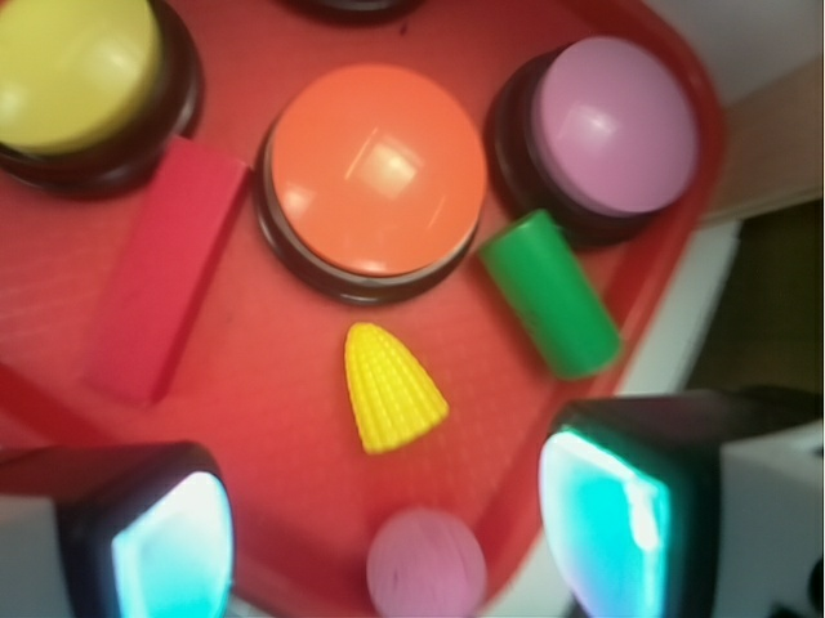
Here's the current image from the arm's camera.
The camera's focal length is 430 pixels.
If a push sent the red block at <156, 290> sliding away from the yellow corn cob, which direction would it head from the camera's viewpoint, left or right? left
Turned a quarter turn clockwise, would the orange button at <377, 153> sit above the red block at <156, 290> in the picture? no
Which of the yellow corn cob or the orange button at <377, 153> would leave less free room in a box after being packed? the orange button
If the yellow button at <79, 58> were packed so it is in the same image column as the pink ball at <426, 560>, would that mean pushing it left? no
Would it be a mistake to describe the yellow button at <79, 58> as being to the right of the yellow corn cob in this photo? yes
